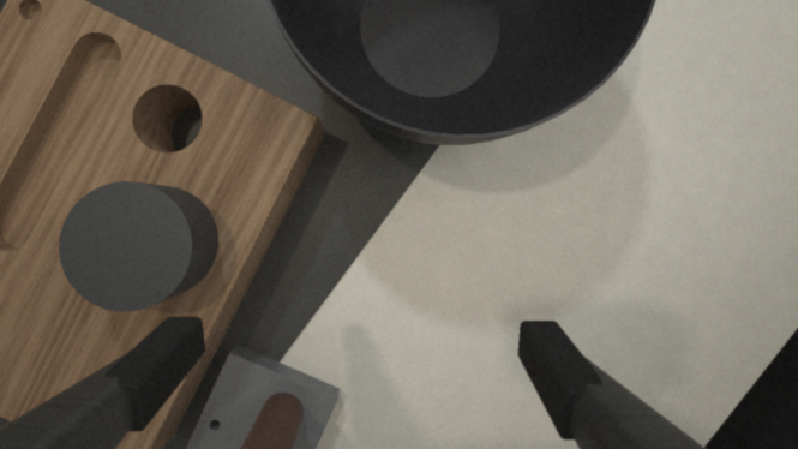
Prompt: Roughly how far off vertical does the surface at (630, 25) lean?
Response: 2°

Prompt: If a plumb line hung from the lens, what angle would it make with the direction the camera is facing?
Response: 5°

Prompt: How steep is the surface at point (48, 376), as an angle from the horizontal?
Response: 0°

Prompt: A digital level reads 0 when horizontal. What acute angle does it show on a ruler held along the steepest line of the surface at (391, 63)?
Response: 0°

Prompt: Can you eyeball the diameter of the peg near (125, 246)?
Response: 55 millimetres

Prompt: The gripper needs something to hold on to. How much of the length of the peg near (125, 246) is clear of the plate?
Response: 30 millimetres

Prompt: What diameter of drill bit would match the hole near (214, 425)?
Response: 6 millimetres

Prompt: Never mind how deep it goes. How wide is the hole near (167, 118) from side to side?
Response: 34 millimetres

